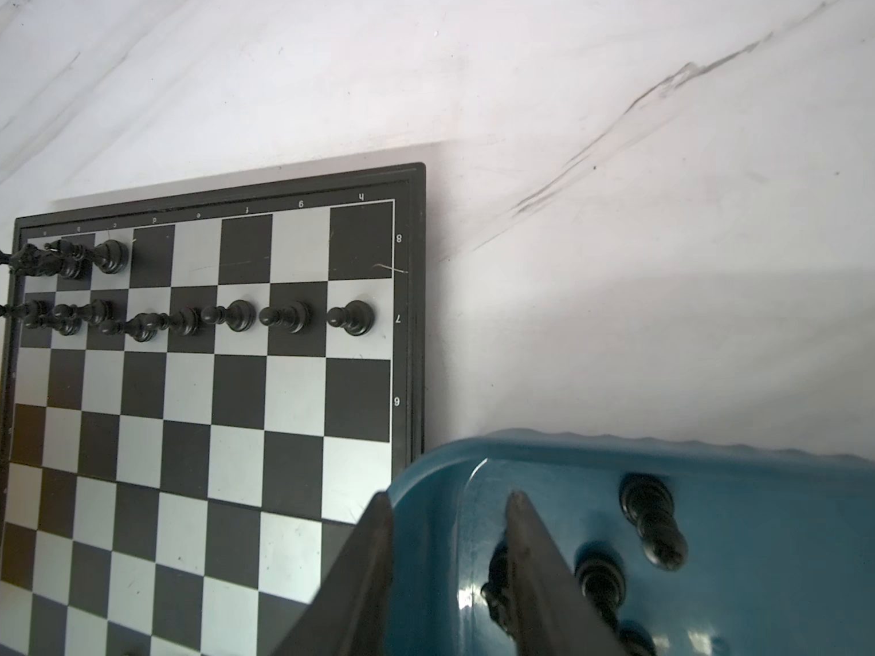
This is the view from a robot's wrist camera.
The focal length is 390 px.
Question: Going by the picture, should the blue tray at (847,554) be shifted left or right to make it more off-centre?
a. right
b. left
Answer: a.

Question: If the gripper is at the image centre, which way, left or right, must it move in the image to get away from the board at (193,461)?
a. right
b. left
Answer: a.

